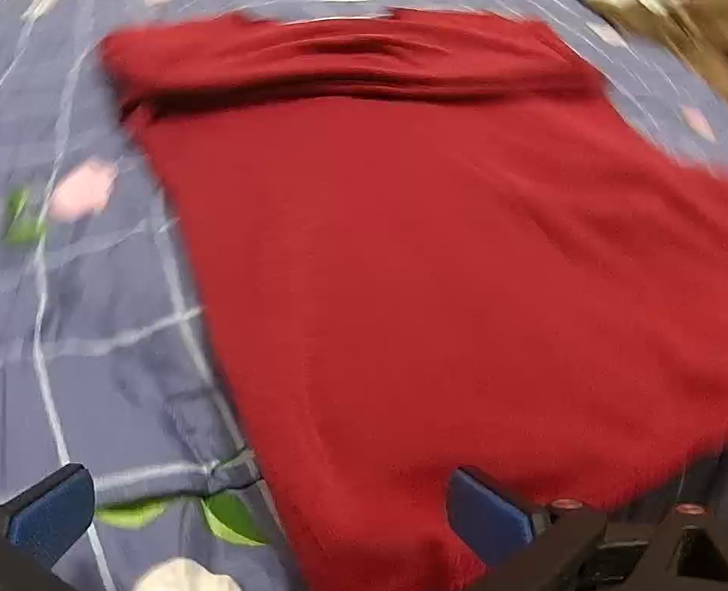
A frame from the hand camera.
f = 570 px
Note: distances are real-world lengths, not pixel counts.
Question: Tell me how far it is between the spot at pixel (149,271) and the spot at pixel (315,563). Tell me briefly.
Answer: About 16.0 centimeters apart.

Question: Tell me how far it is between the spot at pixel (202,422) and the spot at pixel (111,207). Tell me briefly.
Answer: About 15.0 centimeters apart.

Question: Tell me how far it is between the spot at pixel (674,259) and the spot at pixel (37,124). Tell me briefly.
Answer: About 43.1 centimeters apart.

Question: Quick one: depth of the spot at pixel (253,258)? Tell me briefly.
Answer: 25.3 centimeters from the camera.

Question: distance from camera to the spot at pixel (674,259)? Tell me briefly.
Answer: About 28.8 centimeters.

